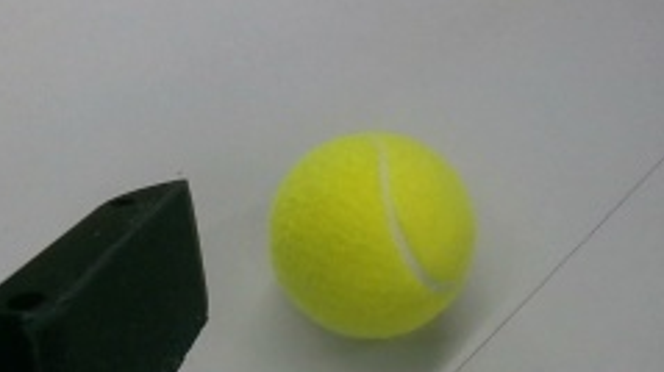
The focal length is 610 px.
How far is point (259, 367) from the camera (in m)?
0.206
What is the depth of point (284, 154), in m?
0.253
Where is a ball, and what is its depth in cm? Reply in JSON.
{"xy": [373, 234], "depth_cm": 17.0}
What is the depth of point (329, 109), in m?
0.268
